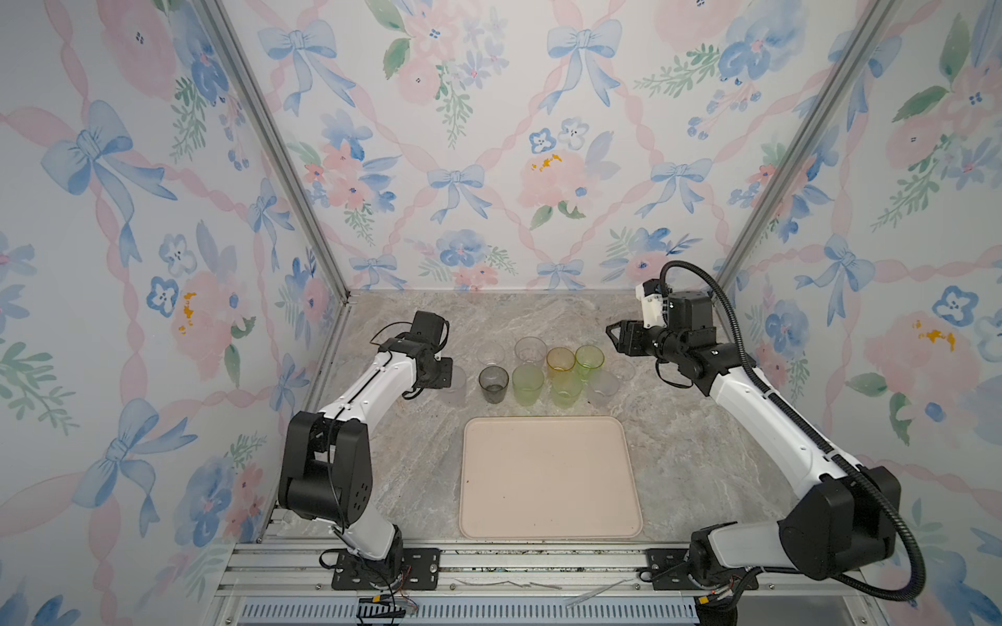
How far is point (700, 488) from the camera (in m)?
0.862
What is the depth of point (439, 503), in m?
0.841
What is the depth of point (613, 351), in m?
1.111
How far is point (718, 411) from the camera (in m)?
0.987
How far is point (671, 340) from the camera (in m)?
0.680
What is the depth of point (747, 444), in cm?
93.4
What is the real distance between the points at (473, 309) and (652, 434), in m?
0.615
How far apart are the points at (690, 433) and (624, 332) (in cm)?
38.2
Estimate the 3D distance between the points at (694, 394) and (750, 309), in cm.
32.5
